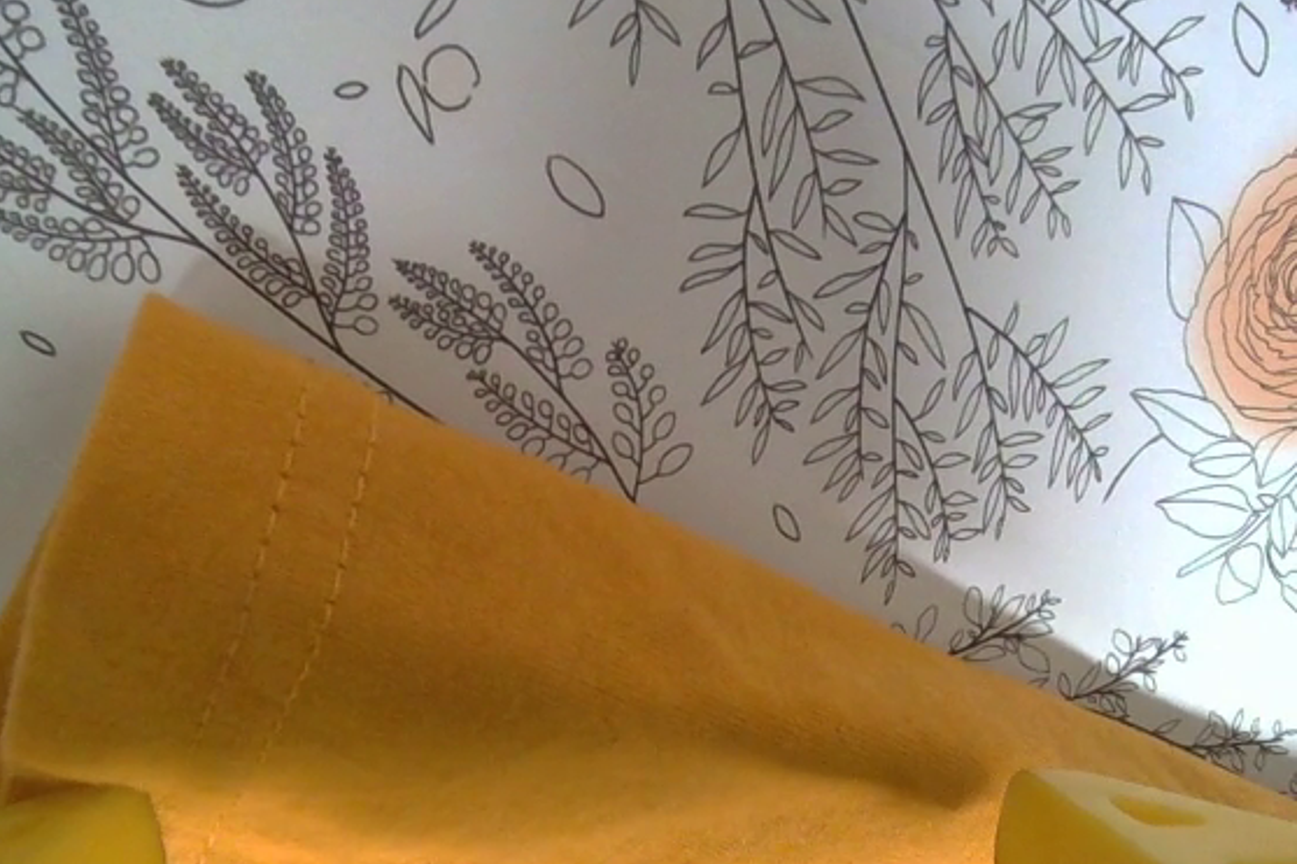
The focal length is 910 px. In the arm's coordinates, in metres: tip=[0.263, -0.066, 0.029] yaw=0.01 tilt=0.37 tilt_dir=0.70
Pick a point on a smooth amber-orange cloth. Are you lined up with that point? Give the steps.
Smooth amber-orange cloth: pixel (501, 762)
Going straight down, the gripper lands at: (577, 817)
Offset right in the picture ≈ -0.008 m
Offset up in the picture ≈ 0.009 m
Picture right, in the arm's axes = (cos(yaw), sin(yaw)) = (cos(0.01), sin(0.01)) = (1.000, 0.010)
Picture up, in the arm's axes = (-sin(yaw), cos(yaw)) = (-0.010, 1.000)
Move = offset right × picture right + offset up × picture up = -0.008 × (1.000, 0.010) + 0.009 × (-0.010, 1.000) = (-0.008, 0.009) m
Target = tip + move = (0.263, -0.066) + (-0.008, 0.009) = (0.255, -0.057) m
Length of the move = √((-0.008)² + 0.009²) = 0.012 m
Lined up (within 0.02 m)? 0.012 < 0.02, so yes
